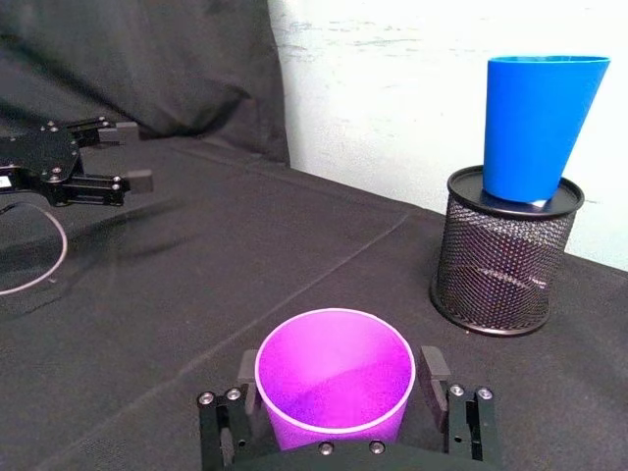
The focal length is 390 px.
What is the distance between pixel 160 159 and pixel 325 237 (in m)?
0.41

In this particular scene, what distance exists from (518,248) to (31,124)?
74.2cm

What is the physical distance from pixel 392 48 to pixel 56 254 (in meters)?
0.63

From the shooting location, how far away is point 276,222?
1.463ft

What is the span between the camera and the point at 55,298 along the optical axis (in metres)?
0.33

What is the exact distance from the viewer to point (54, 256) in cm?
38.9

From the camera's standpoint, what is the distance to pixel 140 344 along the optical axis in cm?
27.8

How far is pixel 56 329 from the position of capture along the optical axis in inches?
11.66

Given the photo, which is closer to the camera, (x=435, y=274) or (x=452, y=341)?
(x=452, y=341)

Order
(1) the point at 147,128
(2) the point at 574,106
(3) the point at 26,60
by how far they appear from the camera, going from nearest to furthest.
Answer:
(2) the point at 574,106, (3) the point at 26,60, (1) the point at 147,128

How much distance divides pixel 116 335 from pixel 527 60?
34.3 cm

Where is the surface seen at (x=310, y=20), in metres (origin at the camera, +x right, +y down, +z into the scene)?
(-0.006, -0.465, 0.826)

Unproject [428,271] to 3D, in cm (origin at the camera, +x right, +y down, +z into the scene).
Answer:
(10.3, 3.2, 34.7)

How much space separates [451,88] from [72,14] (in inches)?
24.62

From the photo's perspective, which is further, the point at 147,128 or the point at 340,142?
the point at 340,142

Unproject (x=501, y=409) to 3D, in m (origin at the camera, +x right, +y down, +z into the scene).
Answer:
(0.109, 0.100, 0.221)

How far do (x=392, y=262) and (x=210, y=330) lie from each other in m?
0.17

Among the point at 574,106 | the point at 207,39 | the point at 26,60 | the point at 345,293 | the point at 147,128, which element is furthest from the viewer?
the point at 147,128

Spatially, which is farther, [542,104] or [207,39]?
[207,39]

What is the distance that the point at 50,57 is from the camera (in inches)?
24.10

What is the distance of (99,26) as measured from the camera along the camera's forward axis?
62.8cm

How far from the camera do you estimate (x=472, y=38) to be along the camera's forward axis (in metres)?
0.60

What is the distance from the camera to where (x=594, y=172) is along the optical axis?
1.806ft
